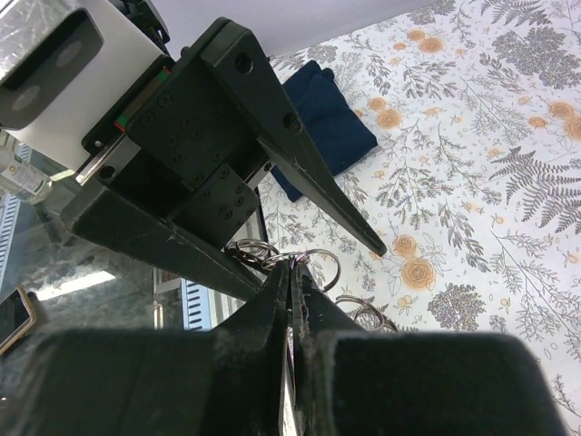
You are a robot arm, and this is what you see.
Measured in 3D, the distance from the spot at pixel (x=91, y=103) to the spot at pixel (x=452, y=249) is 17.0 inches.
Measured from the camera, the spot at pixel (x=77, y=260) is 23.3 inches away.
Relative to the camera, the spot at pixel (x=91, y=103) sits at a depth of 5.2 inches.
The actual distance between the spot at pixel (x=364, y=58) and the spot at pixel (x=124, y=292) is close to 22.6 inches.
The distance between the lens and the spot at pixel (x=63, y=324) is 21.2 inches.
